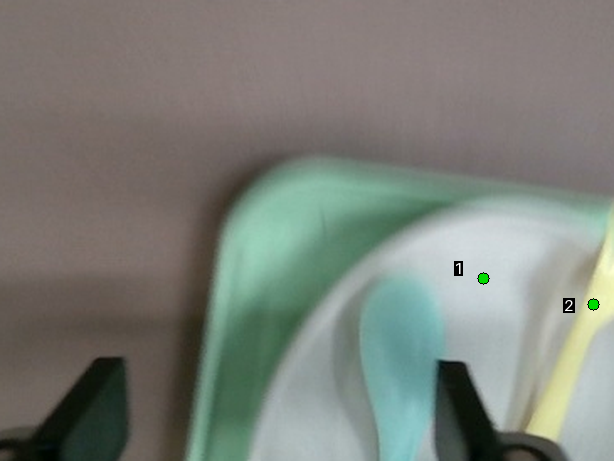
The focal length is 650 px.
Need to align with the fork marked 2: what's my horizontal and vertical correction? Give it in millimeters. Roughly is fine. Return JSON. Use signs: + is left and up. {"left_mm": -106, "up_mm": 9}
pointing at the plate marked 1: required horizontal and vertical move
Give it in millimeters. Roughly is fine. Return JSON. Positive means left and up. {"left_mm": -66, "up_mm": 19}
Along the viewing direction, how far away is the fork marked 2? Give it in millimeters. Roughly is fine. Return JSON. {"answer_mm": 227}
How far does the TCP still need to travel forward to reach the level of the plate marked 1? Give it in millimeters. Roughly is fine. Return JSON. {"answer_mm": 60}
